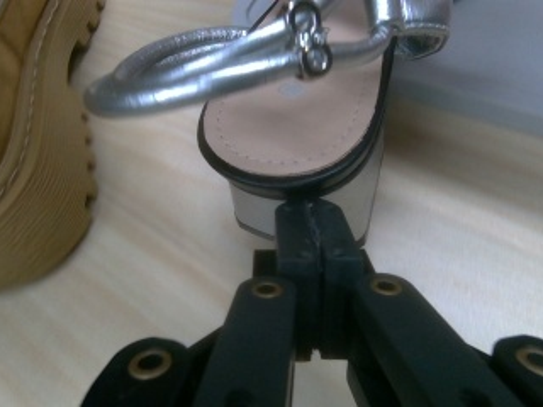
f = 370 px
Prompt: Point (x=67, y=87) from point (x=160, y=217), distance, in inches?
Response: 4

Prompt: Compared to point (x=277, y=124), how much farther from the lens is point (x=160, y=217), in inches?
Response: 3

Prompt: what is distance between point (x=318, y=297) and point (x=272, y=180)
Report lengths in inches.
Response: 1

Prompt: I need the actual distance from point (x=370, y=250) to point (x=277, y=124), not the on-screen one. Report lengths in inches.
Response: 3

Prompt: depth from camera for point (x=318, y=297)
Report lengths in inches.
Response: 3

Prompt: quick q: point (x=311, y=104) under 2 inches from the cam?
Response: no

Prompt: Estimate the distance between the camera and point (x=272, y=180). Report lengths in inches.
Response: 4

